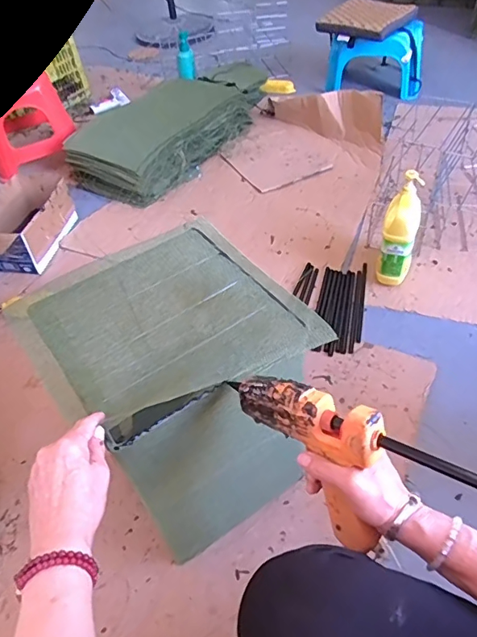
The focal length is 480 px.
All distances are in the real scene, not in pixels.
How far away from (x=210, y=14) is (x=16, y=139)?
122.3 cm

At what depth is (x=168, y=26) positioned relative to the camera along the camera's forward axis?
8.132 ft

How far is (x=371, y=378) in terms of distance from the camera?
1.02 m

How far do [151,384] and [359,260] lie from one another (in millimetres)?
846

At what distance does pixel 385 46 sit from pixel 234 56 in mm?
713

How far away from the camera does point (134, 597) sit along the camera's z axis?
0.78 m

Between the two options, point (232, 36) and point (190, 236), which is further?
point (232, 36)

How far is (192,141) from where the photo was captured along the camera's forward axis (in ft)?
5.17

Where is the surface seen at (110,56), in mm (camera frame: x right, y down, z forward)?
(-644, -1323, 2445)

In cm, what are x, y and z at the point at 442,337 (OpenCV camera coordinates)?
(45.1, 4.2, 107.1)

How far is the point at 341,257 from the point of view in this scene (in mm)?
1278

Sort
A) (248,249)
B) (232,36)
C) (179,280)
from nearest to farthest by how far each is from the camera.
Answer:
(179,280), (248,249), (232,36)

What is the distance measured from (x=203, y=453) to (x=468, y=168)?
119.3 cm

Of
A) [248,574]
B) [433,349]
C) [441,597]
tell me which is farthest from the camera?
[433,349]

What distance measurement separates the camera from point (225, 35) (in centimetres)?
226.7

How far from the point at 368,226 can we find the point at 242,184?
0.45 metres

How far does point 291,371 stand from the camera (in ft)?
2.03

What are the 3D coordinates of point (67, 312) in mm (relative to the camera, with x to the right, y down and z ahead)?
(-229, -8, 647)

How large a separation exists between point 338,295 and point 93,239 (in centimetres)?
73.2

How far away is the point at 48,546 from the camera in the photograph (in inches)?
15.11

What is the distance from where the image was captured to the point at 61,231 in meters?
1.42

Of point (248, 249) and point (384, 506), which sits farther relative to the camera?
point (248, 249)

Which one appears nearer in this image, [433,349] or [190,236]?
[190,236]
